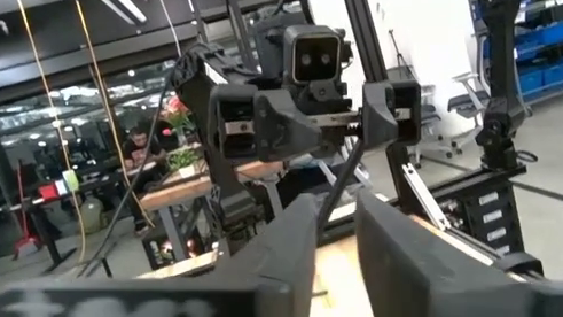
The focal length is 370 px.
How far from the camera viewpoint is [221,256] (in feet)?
2.69

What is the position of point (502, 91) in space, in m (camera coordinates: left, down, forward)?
(-0.465, -0.141, 0.745)

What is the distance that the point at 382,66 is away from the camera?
2.393 feet

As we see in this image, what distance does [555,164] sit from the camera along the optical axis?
2827 millimetres

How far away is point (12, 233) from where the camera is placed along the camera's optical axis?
14.748 ft

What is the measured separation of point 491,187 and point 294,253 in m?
0.85

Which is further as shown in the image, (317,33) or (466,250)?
(466,250)

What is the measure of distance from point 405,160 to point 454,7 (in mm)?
3926

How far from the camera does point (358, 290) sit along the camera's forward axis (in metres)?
0.57

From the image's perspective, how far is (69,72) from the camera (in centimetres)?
433.3

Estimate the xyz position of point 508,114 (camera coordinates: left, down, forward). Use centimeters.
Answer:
(-47.8, -9.3, 74.6)

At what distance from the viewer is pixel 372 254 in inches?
3.40

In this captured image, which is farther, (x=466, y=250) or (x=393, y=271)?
(x=466, y=250)

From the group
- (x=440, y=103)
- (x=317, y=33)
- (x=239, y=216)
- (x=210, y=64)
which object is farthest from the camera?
(x=440, y=103)

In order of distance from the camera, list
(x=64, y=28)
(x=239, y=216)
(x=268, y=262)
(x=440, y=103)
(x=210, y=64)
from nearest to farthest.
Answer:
(x=268, y=262)
(x=210, y=64)
(x=239, y=216)
(x=440, y=103)
(x=64, y=28)

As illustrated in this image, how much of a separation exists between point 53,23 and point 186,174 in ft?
10.77

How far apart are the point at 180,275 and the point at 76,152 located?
4221mm

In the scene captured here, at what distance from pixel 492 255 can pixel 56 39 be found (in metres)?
4.93

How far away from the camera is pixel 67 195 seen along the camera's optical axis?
12.890ft

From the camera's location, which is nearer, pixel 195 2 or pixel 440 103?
pixel 440 103

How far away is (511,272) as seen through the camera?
489 millimetres

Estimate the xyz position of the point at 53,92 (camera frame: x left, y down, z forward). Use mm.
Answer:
(2596, -756, 4340)

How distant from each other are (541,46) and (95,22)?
17.815 ft
